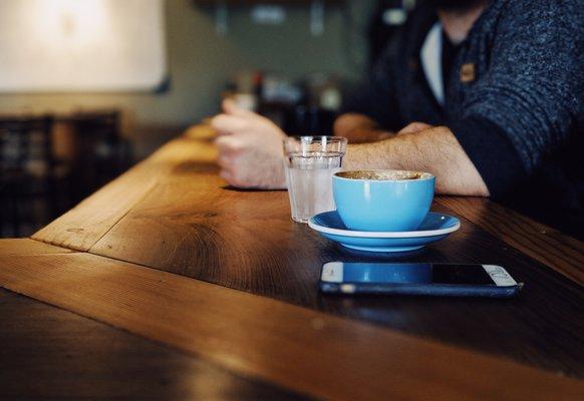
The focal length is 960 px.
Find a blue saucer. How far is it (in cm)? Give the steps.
Pixel: (384, 239)
Edges: (308, 225), (455, 231)
Apparent span = sqrt((455 - 308)^2 + (231 - 225)^2) = 147 px
Physical span: about 12.5 cm
Distance from the camera = focal length * physical span / apparent span = 960 * 12.5 / 147 = 81.6 cm
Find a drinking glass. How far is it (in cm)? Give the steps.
Pixel: (312, 172)
Edges: (303, 222), (318, 136)
Apparent span = sqrt((318 - 303)^2 + (222 - 136)^2) = 87 px
Physical span: about 9.0 cm
Distance from the camera = focal length * physical span / apparent span = 960 * 9.0 / 87 = 99.3 cm
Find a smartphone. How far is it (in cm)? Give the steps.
Pixel: (417, 280)
Edges: (321, 276), (522, 284)
Apparent span = sqrt((522 - 321)^2 + (284 - 276)^2) = 201 px
Physical span: about 15.4 cm
Distance from the camera = focal length * physical span / apparent span = 960 * 15.4 / 201 = 73.6 cm
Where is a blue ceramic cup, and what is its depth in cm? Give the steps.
Pixel: (382, 198)
Edges: (334, 199), (432, 197)
Apparent span = sqrt((432 - 334)^2 + (199 - 197)^2) = 98 px
Physical span: about 8.6 cm
Distance from the camera = focal length * physical span / apparent span = 960 * 8.6 / 98 = 84.2 cm
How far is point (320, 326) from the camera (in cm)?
68.1
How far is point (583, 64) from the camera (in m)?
1.21
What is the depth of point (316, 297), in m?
0.73
